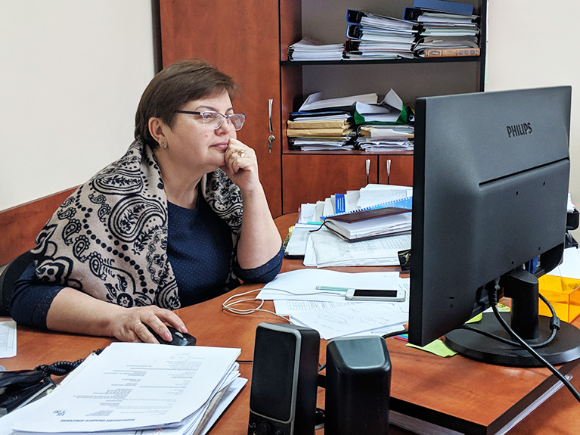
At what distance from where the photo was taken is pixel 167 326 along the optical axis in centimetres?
123

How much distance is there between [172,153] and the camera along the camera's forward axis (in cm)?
167

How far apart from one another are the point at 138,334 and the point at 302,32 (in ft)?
8.36

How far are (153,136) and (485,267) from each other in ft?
3.50

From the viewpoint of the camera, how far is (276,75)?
3037 mm

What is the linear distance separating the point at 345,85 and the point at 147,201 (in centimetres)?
206

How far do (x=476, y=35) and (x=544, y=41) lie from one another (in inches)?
17.4

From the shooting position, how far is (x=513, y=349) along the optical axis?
1035 mm

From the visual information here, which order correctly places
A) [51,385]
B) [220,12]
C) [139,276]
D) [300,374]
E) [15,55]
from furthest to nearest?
[220,12] > [15,55] > [139,276] > [51,385] > [300,374]

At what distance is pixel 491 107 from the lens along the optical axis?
0.94m

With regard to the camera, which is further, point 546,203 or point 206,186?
point 206,186

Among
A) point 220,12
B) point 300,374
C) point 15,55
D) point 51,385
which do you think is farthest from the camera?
point 220,12

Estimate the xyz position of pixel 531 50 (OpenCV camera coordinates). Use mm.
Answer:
(1237, -854, 3078)

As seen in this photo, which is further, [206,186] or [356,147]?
[356,147]

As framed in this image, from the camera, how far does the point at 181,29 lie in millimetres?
3080

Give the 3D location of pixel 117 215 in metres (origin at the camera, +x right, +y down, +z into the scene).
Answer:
(-0.43, 0.00, 1.50)

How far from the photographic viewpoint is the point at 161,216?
1.56m

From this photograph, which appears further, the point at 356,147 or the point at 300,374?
the point at 356,147

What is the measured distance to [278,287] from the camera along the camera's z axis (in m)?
1.52

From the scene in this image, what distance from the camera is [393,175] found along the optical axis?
9.84ft

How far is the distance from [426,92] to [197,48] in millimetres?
1246

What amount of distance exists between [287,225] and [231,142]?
61cm

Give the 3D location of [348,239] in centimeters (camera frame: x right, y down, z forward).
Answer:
(18, 7, 186)
